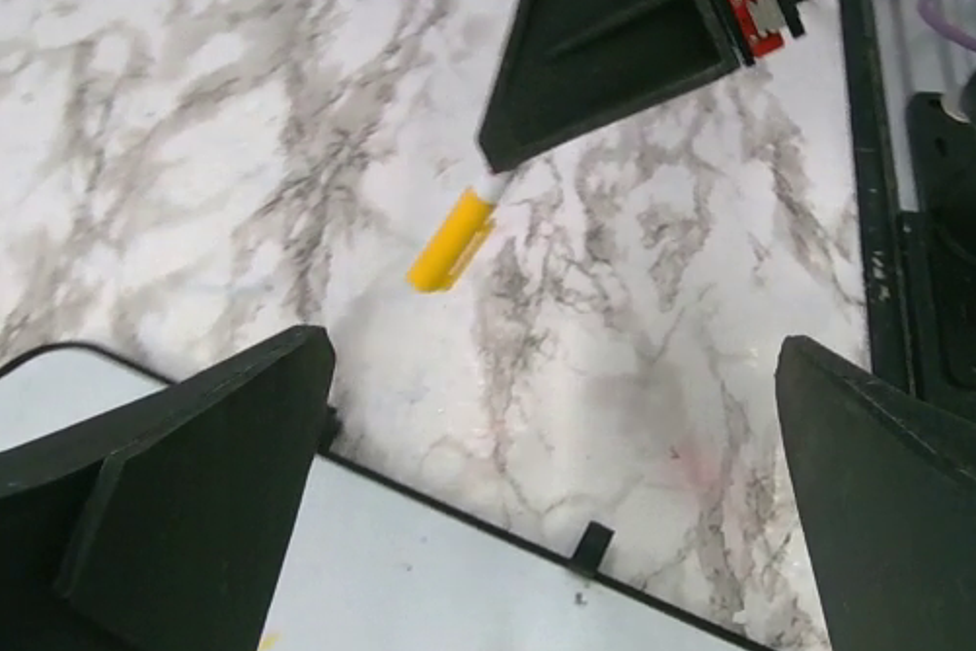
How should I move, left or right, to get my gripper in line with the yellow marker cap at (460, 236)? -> Hmm, left.
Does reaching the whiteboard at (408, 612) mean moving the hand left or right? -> Looks like left.
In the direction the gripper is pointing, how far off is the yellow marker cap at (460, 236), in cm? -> 8.2 centimetres more.
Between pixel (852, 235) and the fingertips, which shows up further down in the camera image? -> The fingertips are further down in the camera image.
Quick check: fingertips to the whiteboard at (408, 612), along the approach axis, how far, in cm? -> Close to 0.8 centimetres.
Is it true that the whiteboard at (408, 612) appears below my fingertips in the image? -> Yes.
